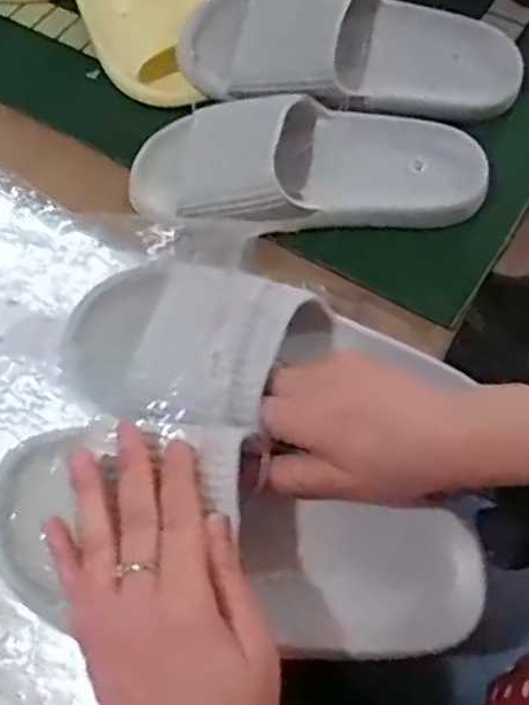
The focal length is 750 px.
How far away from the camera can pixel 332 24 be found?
59.5cm

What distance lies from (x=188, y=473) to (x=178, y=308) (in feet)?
0.354

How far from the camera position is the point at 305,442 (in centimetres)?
39.6

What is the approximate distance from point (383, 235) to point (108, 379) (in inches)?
10.78

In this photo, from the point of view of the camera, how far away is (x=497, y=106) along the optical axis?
25.42 inches

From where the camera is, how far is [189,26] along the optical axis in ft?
2.084

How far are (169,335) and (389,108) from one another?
1.072ft

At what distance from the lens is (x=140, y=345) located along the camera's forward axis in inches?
16.92

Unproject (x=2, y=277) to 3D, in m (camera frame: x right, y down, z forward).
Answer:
(-0.189, -0.054, 0.532)

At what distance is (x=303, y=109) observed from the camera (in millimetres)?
595

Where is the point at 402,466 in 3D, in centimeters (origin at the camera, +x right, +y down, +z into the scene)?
(7.1, 5.9, 39.9)

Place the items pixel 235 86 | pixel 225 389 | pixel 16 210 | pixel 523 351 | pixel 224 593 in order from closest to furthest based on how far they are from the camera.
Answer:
pixel 224 593 → pixel 225 389 → pixel 16 210 → pixel 235 86 → pixel 523 351

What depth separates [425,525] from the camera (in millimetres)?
444

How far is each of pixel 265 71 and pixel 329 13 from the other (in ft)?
0.228

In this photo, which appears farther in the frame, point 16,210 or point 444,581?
point 16,210

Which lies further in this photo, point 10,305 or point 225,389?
point 10,305

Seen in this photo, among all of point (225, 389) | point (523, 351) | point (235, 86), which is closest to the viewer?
point (225, 389)

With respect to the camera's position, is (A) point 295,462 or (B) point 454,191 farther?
(B) point 454,191

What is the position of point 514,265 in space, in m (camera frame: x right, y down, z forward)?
(0.192, -0.067, 0.587)

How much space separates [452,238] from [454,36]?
190mm

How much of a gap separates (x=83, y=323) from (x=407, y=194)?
11.40 inches

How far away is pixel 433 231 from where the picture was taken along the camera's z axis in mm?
600

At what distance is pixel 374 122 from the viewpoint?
1.997 ft
